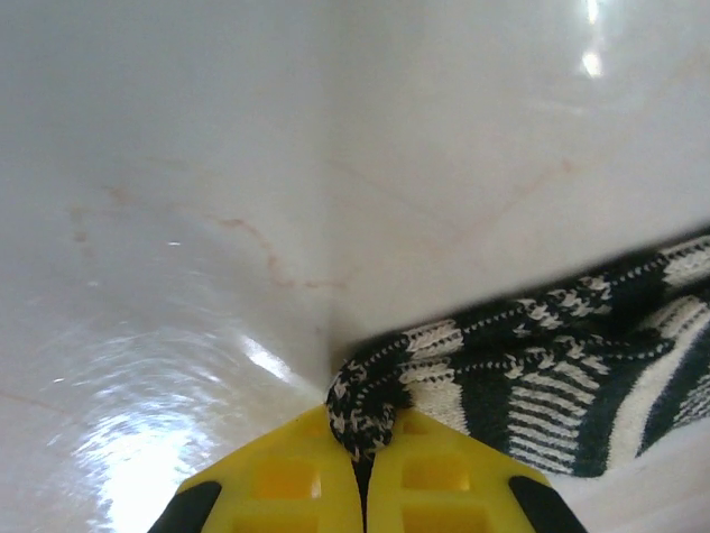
Tell me how far it is between the striped sock @ (536, 379) and the point at (612, 382).
A: 16.2 centimeters
B: 3.7 centimeters
C: 1.8 centimeters
D: 7.7 centimeters
C
Tell me how far it is between the point at (102, 208) and the point at (592, 218).
A: 6.8 centimeters
B: 3.7 centimeters
C: 2.0 centimeters
D: 1.1 centimeters
A
Tell me how far it is between the point at (679, 139) and the point at (406, 274).
A: 6.0 centimeters
B: 8.4 centimeters
C: 3.0 centimeters
D: 4.2 centimeters
D
Tell me how far it is between the point at (348, 315) and the point at (38, 327).
A: 2.3 centimeters
B: 1.2 centimeters
C: 8.5 centimeters
D: 4.4 centimeters
D
Distance of the striped sock @ (536, 379) from the lens?
A: 8.5 centimeters
B: 5.0 centimeters
A
Guess how far the point at (348, 315) is from the lens.
A: 7.3 centimeters
B: 15.5 centimeters
C: 32.8 centimeters
D: 3.5 centimeters
A
Seen from the camera, which is farther off, the point at (102, 208) or the point at (612, 382)?
A: the point at (612, 382)
B: the point at (102, 208)
A
Estimate depth: the point at (406, 274).
A: 12.3 centimeters
B: 22.2 centimeters
C: 6.9 centimeters
C
